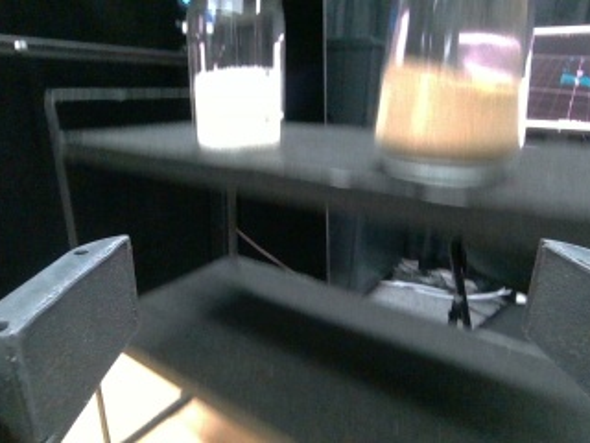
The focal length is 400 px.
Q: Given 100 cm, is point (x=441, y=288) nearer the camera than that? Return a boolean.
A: False
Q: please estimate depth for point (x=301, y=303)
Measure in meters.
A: ~0.672 m.
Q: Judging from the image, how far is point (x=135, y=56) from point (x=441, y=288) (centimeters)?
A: ~181.0 cm.
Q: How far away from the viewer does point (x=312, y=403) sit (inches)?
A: ~18.1 in.
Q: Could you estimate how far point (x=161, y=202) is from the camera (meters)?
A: ~1.423 m.
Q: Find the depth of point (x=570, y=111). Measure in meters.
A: ~1.595 m.
